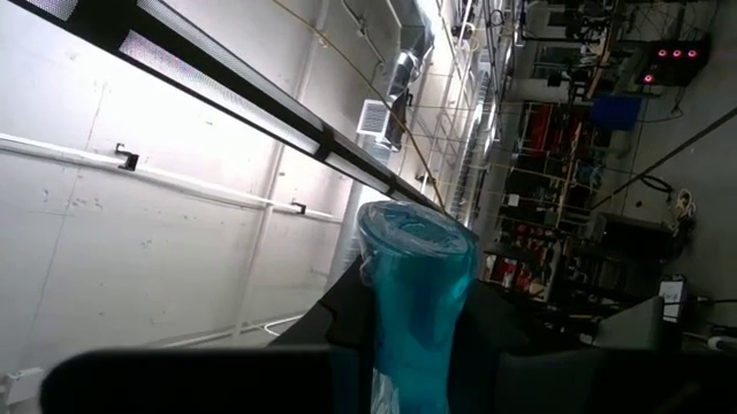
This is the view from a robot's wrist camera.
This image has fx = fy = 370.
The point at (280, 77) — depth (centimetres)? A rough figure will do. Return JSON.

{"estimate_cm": 280}

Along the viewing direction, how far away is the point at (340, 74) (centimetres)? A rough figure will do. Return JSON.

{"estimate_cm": 348}

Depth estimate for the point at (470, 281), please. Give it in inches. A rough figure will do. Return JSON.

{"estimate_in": 3}

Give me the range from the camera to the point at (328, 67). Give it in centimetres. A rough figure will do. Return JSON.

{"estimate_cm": 329}

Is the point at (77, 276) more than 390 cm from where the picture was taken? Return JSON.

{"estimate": false}

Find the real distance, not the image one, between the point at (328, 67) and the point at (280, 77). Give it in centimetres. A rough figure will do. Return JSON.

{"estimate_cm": 64}

